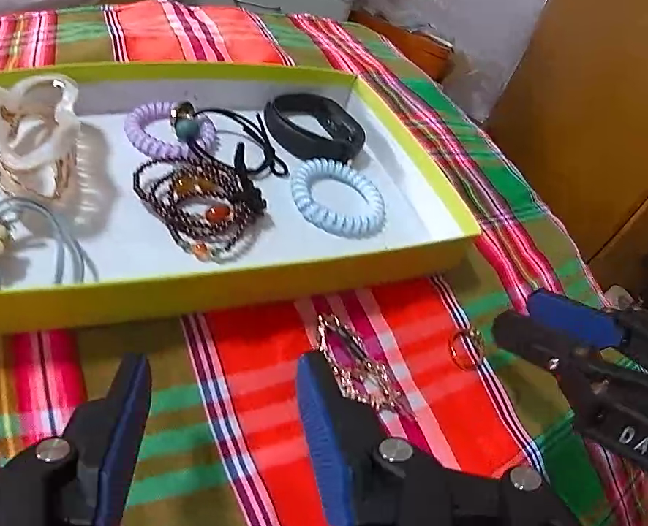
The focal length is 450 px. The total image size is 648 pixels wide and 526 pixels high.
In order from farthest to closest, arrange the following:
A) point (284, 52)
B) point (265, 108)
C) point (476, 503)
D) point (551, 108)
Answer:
1. point (551, 108)
2. point (284, 52)
3. point (265, 108)
4. point (476, 503)

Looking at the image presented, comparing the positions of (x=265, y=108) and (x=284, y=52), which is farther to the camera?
(x=284, y=52)

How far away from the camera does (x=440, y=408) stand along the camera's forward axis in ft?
0.643

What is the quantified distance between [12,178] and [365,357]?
0.173 metres

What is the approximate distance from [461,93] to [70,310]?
4.962 feet

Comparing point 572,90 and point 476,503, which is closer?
point 476,503

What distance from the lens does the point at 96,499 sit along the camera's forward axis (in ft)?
0.208

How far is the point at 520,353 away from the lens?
7.59 inches

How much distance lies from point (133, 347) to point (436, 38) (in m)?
1.287

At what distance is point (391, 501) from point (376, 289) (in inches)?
6.04

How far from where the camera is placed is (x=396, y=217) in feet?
0.858

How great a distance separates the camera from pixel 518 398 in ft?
0.709

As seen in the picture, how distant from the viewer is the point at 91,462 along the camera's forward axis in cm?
7.0

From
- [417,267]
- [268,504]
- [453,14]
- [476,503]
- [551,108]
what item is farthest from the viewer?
[453,14]

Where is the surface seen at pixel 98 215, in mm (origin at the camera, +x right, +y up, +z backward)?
(-102, 22, -186)

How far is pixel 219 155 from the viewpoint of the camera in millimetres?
241

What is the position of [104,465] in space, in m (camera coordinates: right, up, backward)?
(-0.039, -0.039, -0.070)

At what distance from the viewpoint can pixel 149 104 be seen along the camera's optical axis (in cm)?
24.0

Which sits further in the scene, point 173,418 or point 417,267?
point 417,267

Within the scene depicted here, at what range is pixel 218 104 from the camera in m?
0.267

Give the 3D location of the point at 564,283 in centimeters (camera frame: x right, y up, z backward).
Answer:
(17.7, -1.5, -29.5)

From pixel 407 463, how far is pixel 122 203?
0.174m

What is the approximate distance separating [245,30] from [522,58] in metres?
1.276
